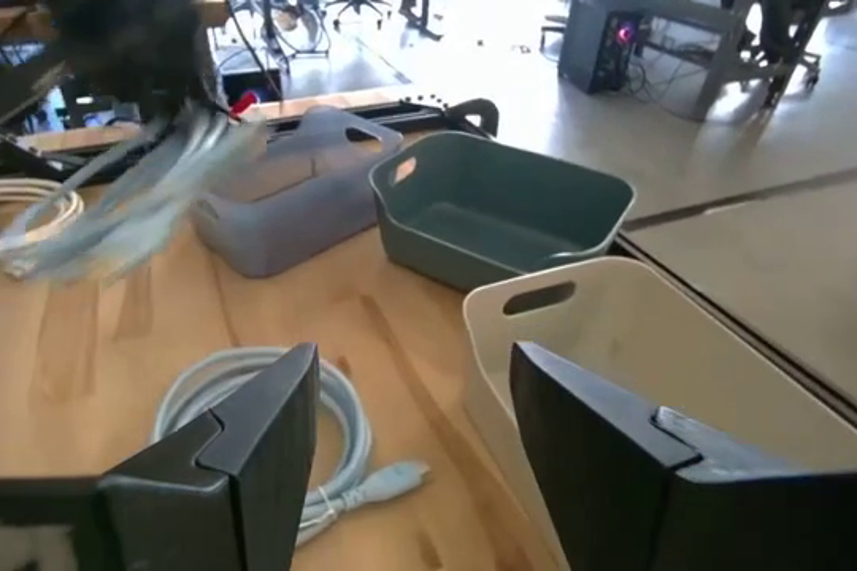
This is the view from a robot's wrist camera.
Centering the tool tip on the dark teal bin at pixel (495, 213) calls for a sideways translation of 4 inches to the right.
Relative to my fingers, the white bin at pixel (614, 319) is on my right.
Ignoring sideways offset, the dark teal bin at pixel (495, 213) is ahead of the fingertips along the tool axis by 17 inches.
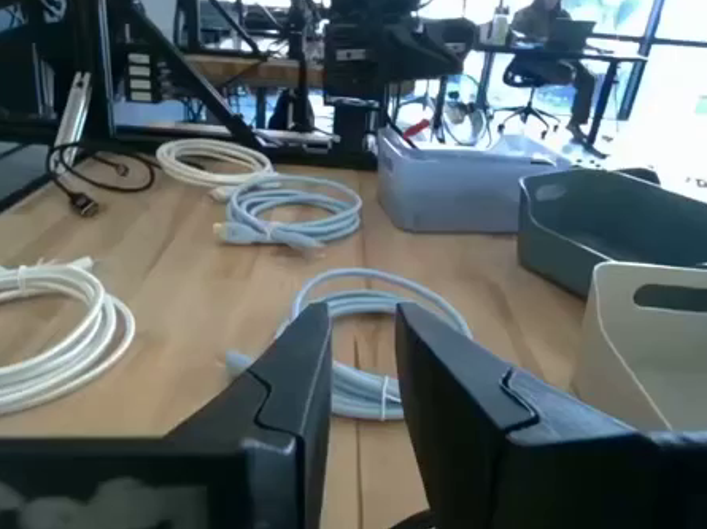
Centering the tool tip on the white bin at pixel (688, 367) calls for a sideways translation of 9 inches to the right.
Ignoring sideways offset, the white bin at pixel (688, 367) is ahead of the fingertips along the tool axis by 8 inches.
